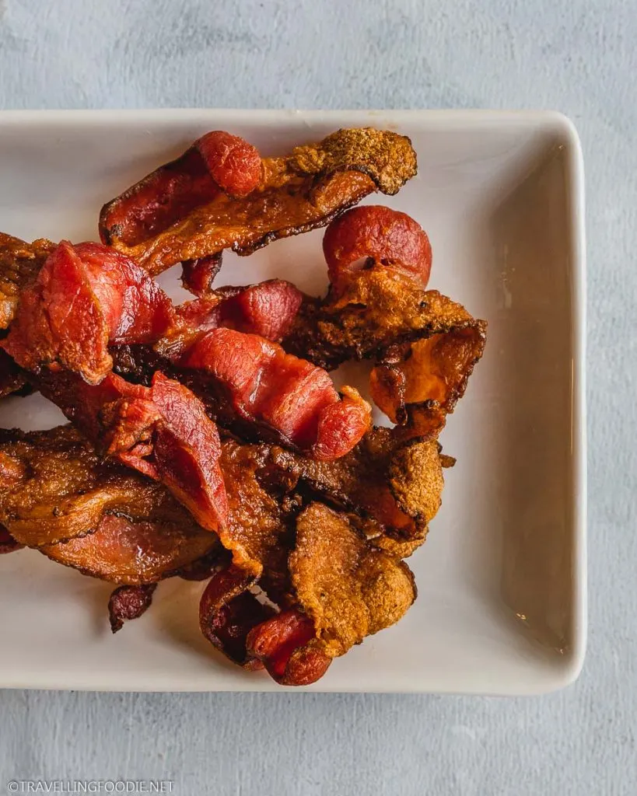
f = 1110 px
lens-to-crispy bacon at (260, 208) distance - 29 cm
